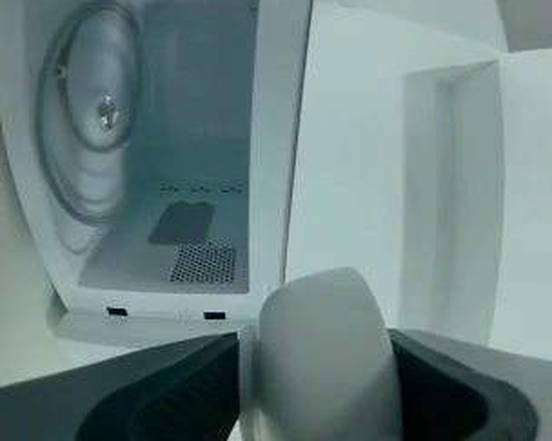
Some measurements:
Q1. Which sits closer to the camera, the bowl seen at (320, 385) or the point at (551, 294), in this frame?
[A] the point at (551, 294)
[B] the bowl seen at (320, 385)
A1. [B] the bowl seen at (320, 385)

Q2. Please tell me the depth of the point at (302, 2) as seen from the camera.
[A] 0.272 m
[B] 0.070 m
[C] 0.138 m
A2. [C] 0.138 m

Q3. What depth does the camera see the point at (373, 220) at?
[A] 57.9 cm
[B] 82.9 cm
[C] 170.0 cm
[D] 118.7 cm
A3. [A] 57.9 cm

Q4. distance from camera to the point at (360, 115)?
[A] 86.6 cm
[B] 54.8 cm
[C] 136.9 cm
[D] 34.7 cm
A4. [B] 54.8 cm

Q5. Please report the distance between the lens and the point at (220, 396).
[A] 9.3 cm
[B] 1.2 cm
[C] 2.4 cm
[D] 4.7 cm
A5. [A] 9.3 cm

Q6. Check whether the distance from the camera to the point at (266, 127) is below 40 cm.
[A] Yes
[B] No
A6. [A] Yes

